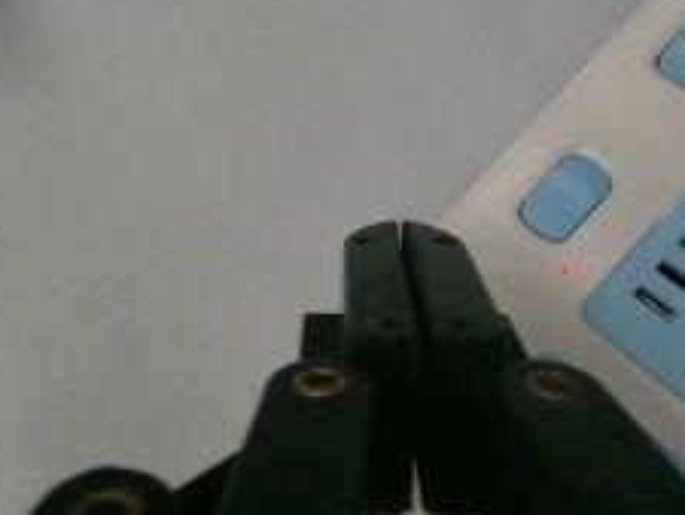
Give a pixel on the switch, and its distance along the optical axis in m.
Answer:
[567, 199], 0.129 m

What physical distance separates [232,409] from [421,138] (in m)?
0.084

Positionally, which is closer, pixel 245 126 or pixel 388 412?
pixel 388 412

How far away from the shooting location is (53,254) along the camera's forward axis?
193 millimetres

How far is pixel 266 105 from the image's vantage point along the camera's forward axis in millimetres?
189

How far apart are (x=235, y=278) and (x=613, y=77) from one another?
10.2 centimetres

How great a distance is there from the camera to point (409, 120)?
0.176m

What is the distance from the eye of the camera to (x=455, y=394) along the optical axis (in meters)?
0.074

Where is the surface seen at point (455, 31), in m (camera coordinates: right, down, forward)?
(0.031, -0.062, 0.180)

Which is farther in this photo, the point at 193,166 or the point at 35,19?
the point at 35,19

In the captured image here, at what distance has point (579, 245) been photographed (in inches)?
4.97

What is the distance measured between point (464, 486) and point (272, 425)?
25 millimetres

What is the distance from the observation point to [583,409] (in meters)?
0.065

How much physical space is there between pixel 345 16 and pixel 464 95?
45mm

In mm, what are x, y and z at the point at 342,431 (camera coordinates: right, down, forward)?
(0, 16, 63)

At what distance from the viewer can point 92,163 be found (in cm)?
19.9

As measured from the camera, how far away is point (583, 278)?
124 millimetres

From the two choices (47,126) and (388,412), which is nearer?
(388,412)
